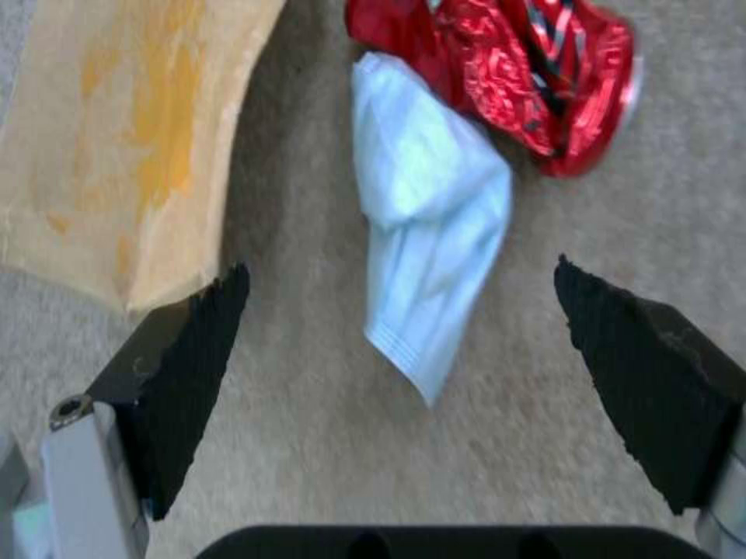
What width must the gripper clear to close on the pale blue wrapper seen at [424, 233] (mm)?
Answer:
64 millimetres
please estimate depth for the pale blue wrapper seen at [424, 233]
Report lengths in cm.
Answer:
15.7 centimetres
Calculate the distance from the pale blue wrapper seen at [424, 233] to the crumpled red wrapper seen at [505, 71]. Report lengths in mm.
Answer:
63 millimetres
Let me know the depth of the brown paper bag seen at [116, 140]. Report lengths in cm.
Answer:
14.0 centimetres
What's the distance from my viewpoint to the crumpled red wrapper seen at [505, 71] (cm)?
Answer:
16.1 centimetres
